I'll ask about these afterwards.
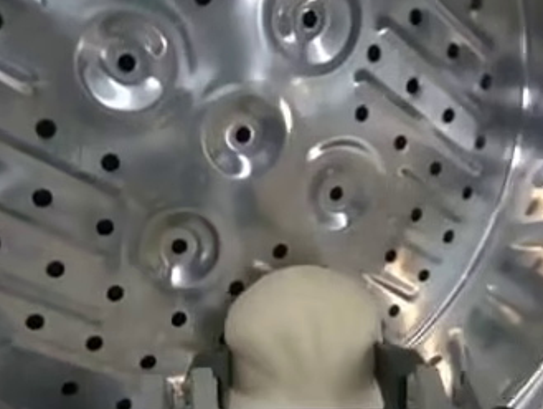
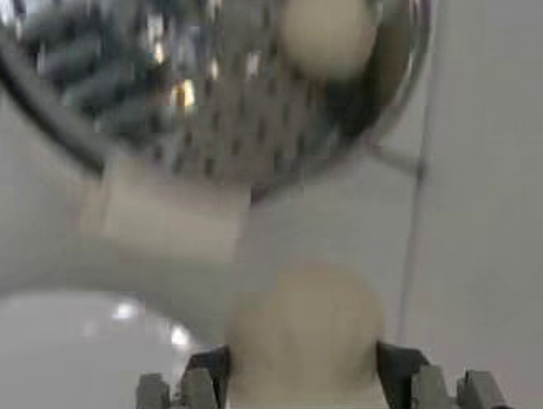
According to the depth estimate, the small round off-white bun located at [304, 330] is 220 mm from the camera.
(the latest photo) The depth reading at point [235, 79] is 396 mm.
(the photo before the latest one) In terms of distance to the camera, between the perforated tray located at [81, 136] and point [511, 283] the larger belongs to point [511, 283].
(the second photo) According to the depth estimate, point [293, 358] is 217 mm from the camera.
